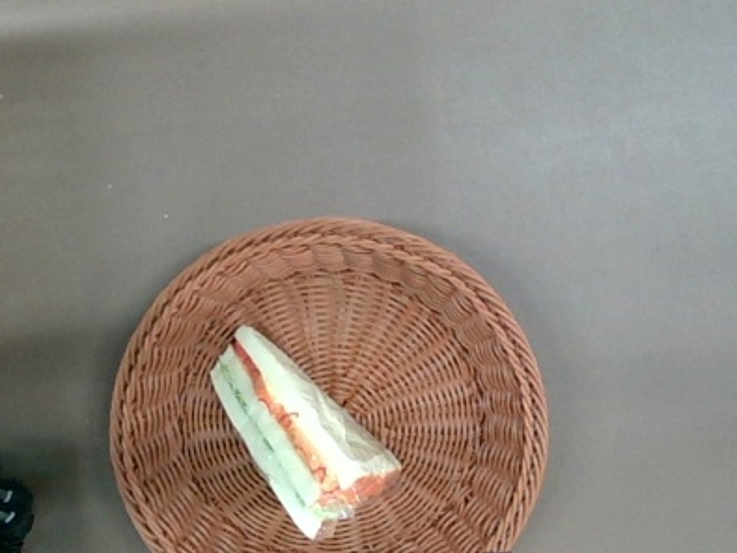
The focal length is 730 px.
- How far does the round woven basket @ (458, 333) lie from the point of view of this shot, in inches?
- About 19.9 in.
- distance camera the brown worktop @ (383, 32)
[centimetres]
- About 50.6 cm.
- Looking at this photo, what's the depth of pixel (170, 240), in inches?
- About 20.2 in.
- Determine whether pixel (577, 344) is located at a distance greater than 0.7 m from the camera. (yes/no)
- No.
